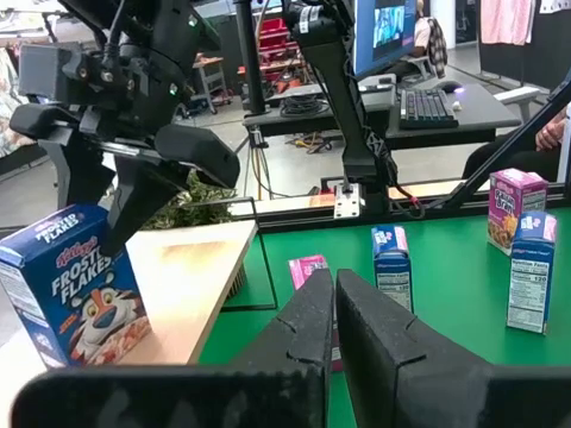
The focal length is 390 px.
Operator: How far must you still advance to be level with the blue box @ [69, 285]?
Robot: About 13.2 centimetres.
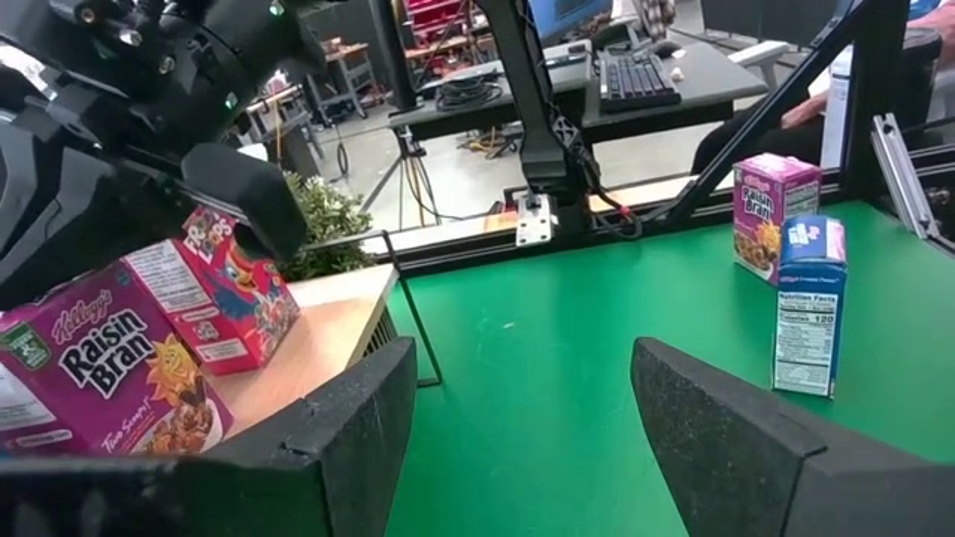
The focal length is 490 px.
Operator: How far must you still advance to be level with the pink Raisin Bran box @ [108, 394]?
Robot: About 9.6 centimetres.
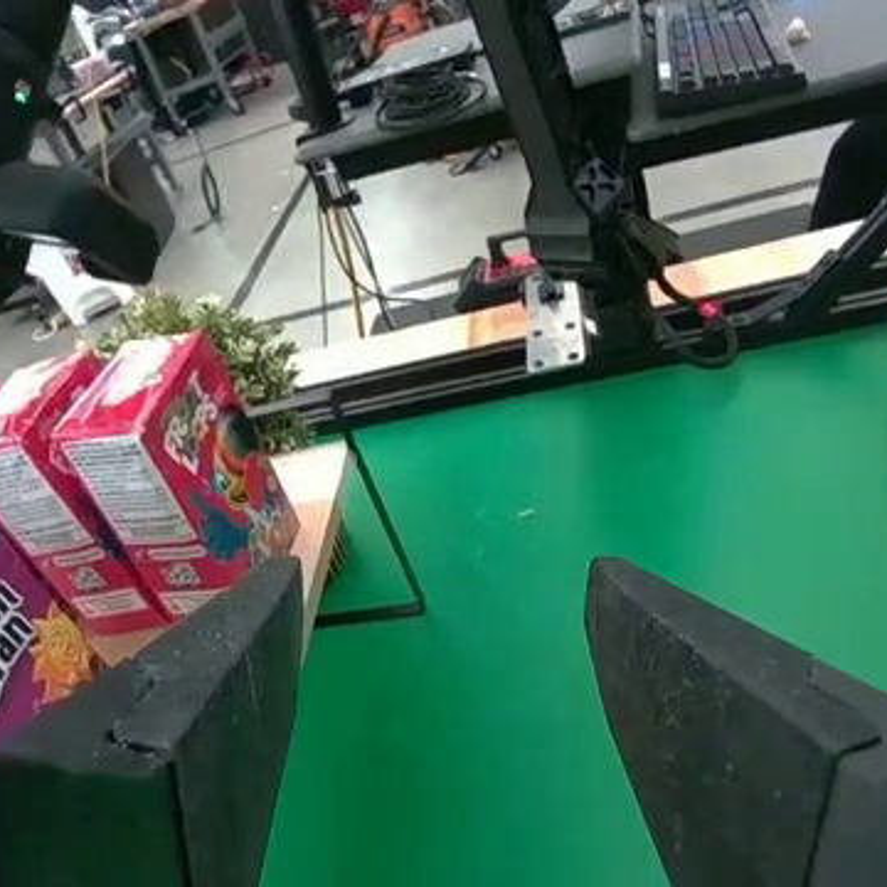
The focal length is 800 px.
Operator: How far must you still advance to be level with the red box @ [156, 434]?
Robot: About 19.3 centimetres.
